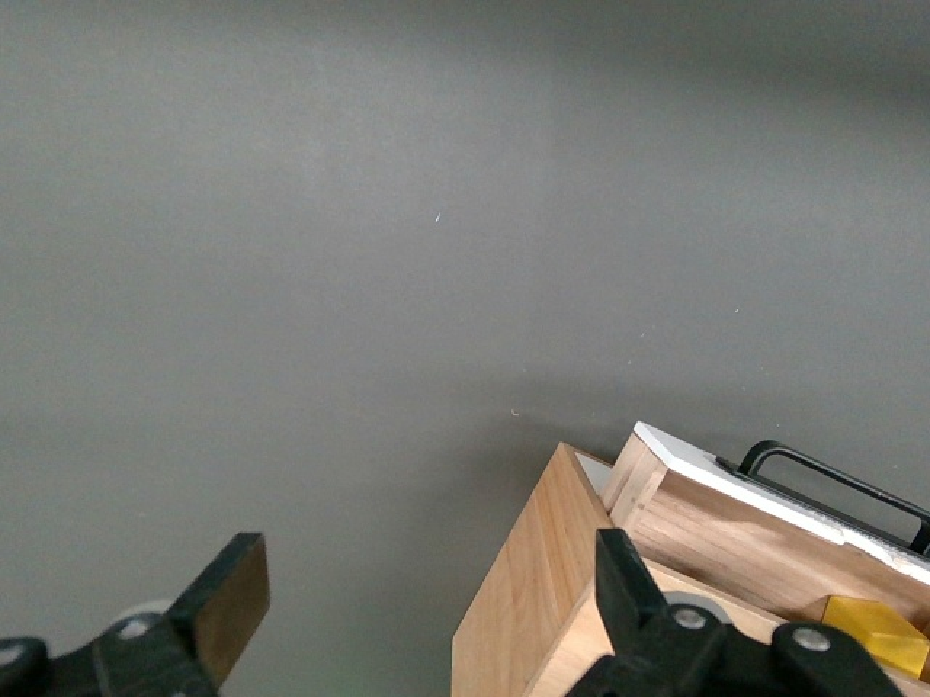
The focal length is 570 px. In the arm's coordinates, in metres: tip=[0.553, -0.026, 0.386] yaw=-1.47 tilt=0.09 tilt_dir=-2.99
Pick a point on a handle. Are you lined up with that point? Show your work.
Handle: at (747, 471)
Where the gripper would land: (457, 348)
Error right in the picture ≈ 0.216 m
Error up in the picture ≈ -0.070 m
Picture right, in the arm's axes = (cos(yaw), sin(yaw)) = (cos(-1.47), sin(-1.47)) = (0.101, -0.995)
Picture up, in the arm's axes = (-sin(yaw), cos(yaw)) = (0.995, 0.101)
Move = error right × picture right + error up × picture up = 0.216 × (0.101, -0.995) + (-0.070) × (0.995, 0.101) = (-0.048, -0.222) m
New position = tip + move = (0.553, -0.026) + (-0.048, -0.222) = (0.505, -0.248) m
Length of the move = √((-0.048)² + (-0.222)²) = 0.227 m
Lined up (within 0.02 m)? 0.227 ≥ 0.02, so no
